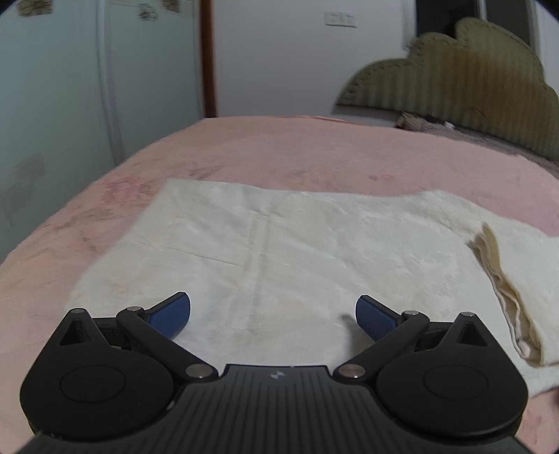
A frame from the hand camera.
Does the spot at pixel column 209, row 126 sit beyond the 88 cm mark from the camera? no
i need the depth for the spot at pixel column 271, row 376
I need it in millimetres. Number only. 60
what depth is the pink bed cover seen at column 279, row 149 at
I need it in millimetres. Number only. 419
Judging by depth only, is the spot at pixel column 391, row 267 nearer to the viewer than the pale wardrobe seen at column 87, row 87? yes
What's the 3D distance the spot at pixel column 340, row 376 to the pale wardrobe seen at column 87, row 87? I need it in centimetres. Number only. 92.9
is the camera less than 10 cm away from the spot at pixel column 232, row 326 no
